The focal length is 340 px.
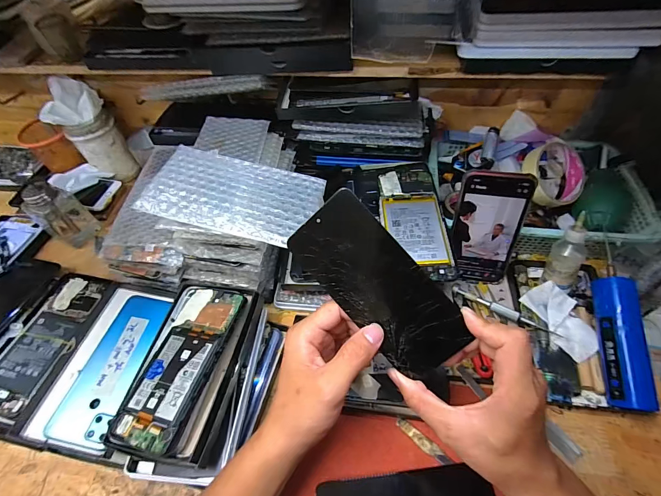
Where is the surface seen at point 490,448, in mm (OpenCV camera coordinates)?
(116, 145, 244)

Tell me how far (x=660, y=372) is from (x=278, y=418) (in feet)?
1.597

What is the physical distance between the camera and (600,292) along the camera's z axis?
0.363 meters

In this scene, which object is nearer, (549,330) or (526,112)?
(549,330)

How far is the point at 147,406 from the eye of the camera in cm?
31.7

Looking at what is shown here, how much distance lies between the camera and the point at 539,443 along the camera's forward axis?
248 mm

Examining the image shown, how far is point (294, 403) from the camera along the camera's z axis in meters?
0.260

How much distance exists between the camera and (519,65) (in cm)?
37.2

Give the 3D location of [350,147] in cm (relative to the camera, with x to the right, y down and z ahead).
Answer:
(2.8, -14.0, 46.9)

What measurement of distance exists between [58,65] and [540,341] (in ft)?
2.329

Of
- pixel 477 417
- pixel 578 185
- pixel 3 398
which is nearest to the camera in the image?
pixel 477 417

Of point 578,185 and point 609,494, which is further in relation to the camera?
point 578,185

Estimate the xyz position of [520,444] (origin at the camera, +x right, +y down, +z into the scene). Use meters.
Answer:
(0.136, 0.140, 0.239)

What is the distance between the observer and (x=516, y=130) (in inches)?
19.24

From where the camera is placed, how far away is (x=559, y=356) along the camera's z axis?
14.50 inches

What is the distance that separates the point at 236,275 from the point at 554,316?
1.237 ft

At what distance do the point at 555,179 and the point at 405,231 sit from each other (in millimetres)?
264

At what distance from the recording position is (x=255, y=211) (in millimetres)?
339

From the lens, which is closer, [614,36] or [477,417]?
[477,417]

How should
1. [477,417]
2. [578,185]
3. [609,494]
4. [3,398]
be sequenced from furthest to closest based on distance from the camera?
[578,185]
[3,398]
[609,494]
[477,417]

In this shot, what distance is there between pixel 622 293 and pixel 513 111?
275 millimetres

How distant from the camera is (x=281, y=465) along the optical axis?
0.851 ft

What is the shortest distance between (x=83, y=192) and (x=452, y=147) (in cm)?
59.2
